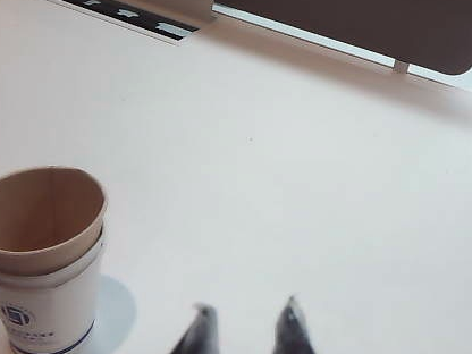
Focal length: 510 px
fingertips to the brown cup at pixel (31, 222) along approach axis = 19 centimeters
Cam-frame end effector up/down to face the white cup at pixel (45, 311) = Down
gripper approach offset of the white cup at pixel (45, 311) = 13 centimeters
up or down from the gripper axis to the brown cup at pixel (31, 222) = Down
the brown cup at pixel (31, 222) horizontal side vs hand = Left
